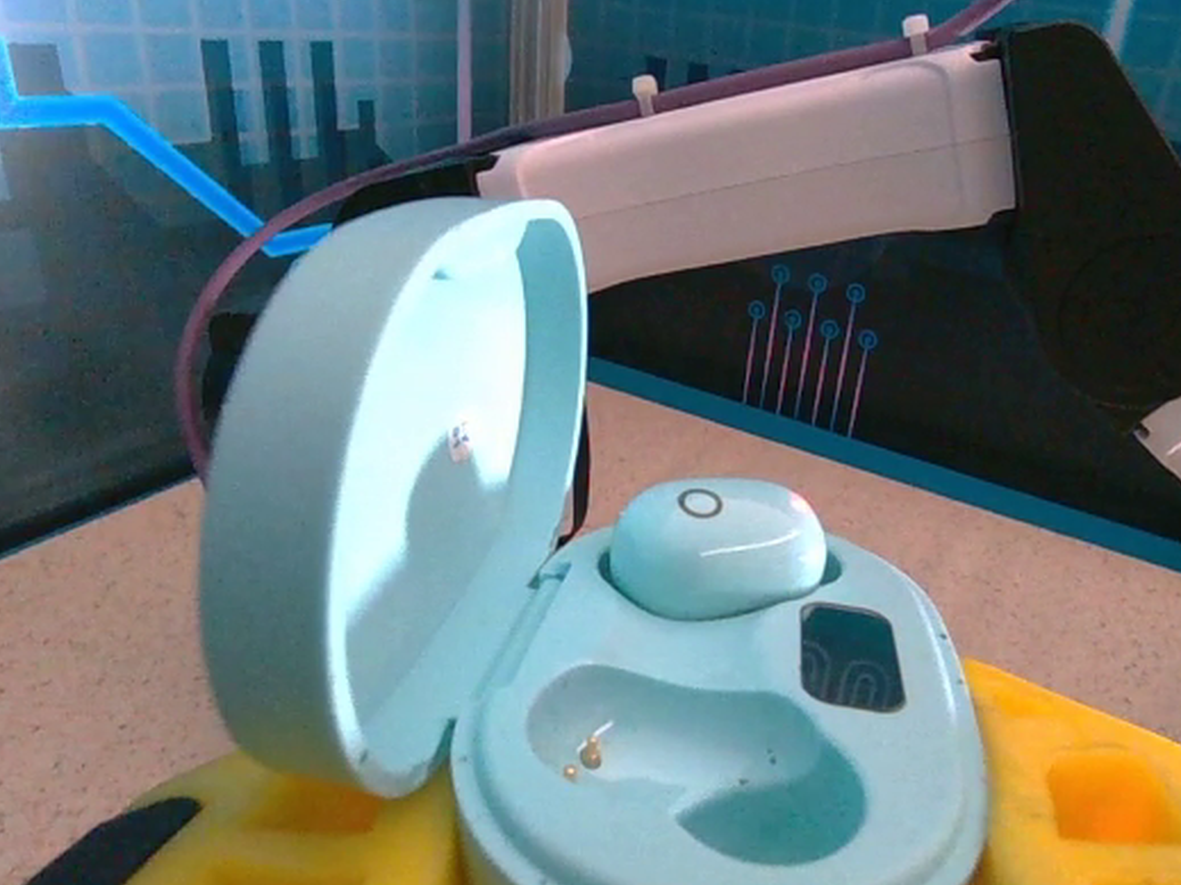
Checking: how far is the charging case from my camera right now? [m] Number only.
0.063
the seated earbud broader than 0.01 metres
yep
Work out how far the lid is from the camera's viewpoint. [m] Number only.
0.065
